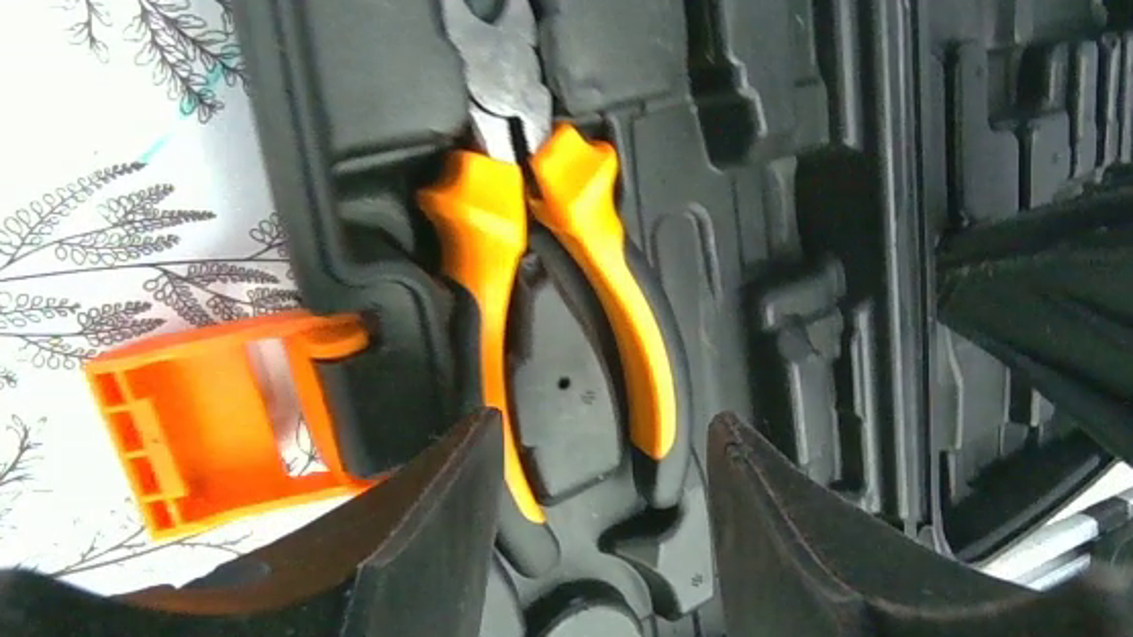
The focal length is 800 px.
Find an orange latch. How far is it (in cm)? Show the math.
Position in the image: (182, 399)
Edges: (219, 326), (266, 510)
Apparent size = sqrt((266 - 219)**2 + (510 - 326)**2) = 190 px
Real size ~ 3.5 cm
Distance from the camera = focal length * real size / apparent size = 800 * 3.5 / 190 = 14.7 cm
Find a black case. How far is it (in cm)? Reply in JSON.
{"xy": [846, 41], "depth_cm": 18.7}
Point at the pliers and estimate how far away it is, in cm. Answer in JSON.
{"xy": [531, 168], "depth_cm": 15.4}
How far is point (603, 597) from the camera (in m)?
0.19
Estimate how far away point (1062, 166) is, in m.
0.25
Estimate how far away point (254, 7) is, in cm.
12.0
